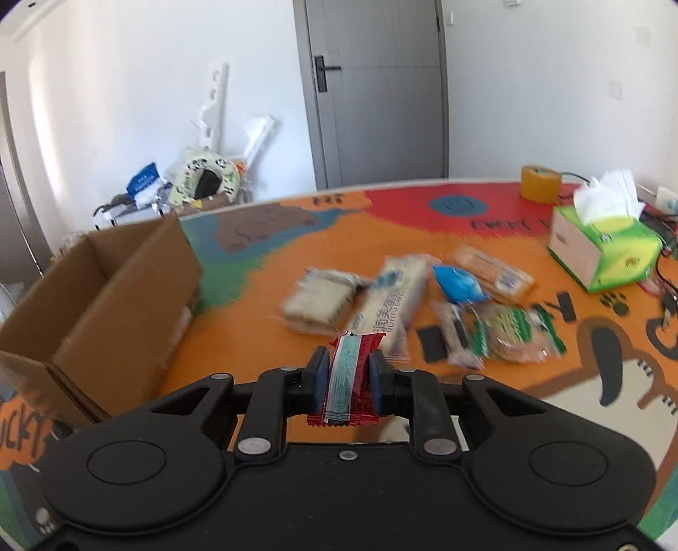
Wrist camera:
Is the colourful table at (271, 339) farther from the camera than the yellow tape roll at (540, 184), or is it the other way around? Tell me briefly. The yellow tape roll is farther.
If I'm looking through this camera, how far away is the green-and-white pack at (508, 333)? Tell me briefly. That's 216 millimetres.
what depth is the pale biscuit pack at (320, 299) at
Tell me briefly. About 270 millimetres.
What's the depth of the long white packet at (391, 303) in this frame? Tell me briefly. Roughly 254 millimetres from the viewpoint.
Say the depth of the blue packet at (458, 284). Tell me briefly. Roughly 261 millimetres from the viewpoint.
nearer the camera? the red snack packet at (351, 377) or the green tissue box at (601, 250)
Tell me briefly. Closer: the red snack packet
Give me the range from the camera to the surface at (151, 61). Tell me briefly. Depth: 1308 millimetres.
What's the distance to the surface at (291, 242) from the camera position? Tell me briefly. It's about 416 millimetres away.
